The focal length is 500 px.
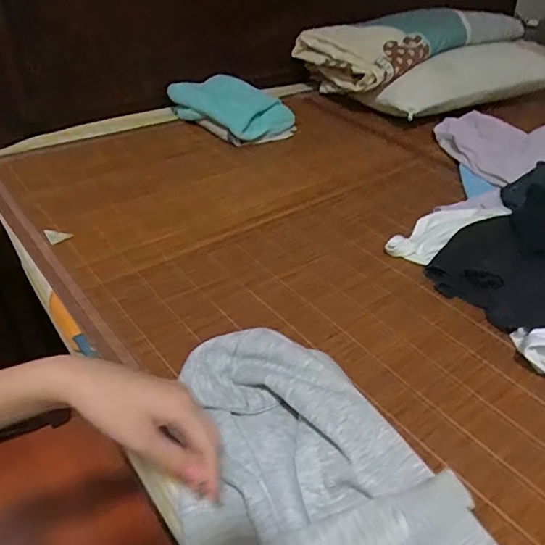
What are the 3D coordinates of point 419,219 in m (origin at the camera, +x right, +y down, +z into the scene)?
(0.237, -0.086, 0.812)

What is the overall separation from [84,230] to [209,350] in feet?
1.108

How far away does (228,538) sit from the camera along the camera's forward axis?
0.418 metres

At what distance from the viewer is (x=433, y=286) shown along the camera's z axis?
2.256ft

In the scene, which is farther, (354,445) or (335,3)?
(335,3)

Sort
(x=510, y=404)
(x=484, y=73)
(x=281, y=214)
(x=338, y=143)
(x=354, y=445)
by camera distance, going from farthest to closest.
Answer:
(x=484, y=73) > (x=338, y=143) > (x=281, y=214) > (x=510, y=404) > (x=354, y=445)

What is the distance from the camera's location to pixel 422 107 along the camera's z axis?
3.617 feet

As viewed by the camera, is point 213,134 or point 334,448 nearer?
point 334,448

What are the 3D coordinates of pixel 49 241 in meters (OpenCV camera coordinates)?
(-0.321, -0.044, 0.725)

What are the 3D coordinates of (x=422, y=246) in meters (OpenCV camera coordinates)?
(0.223, -0.039, 0.745)

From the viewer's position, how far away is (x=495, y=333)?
626 millimetres

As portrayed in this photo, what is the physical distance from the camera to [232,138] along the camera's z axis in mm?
989

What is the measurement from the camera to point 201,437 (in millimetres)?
359

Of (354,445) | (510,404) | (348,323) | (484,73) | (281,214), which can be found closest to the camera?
(354,445)

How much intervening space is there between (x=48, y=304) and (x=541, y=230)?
0.661 metres

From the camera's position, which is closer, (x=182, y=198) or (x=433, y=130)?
(x=182, y=198)

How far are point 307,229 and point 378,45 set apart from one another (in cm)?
54.8

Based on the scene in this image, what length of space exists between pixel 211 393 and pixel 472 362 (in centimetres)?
30.9

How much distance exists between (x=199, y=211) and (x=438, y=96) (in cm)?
65.2

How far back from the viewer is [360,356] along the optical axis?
59.2cm

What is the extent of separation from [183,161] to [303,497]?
2.191ft

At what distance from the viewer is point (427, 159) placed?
99.2cm

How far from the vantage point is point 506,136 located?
3.329ft
